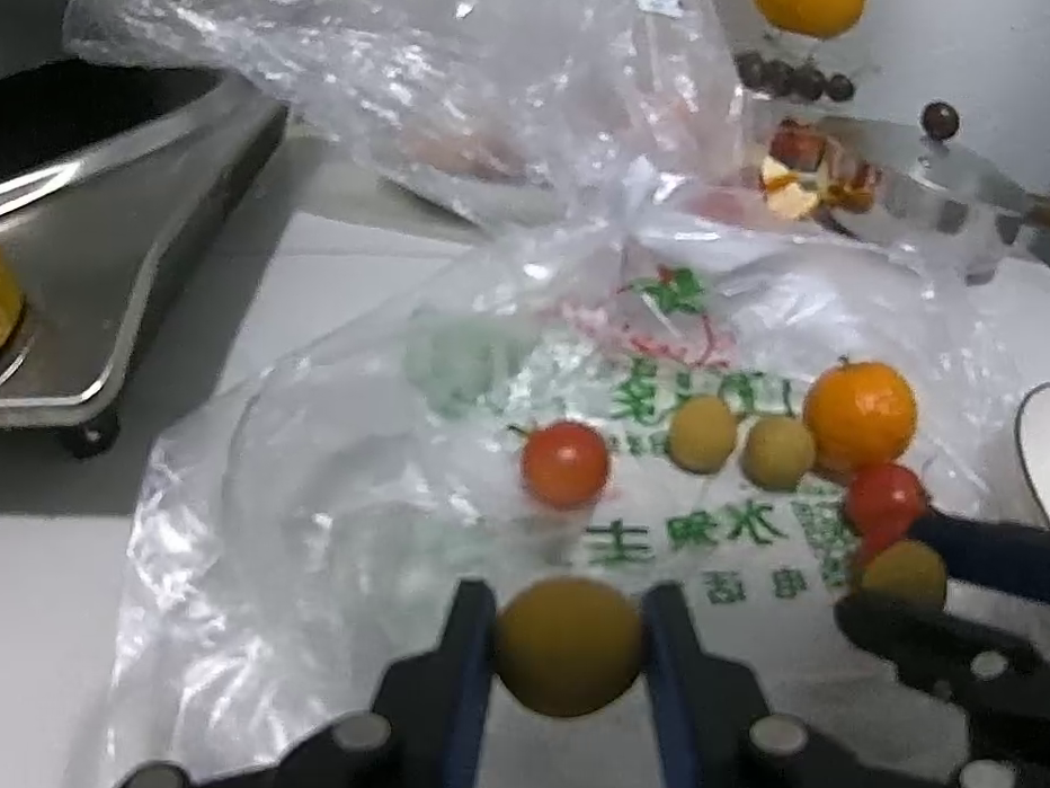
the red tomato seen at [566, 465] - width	0.028 m.
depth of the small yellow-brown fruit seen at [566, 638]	0.105 m.
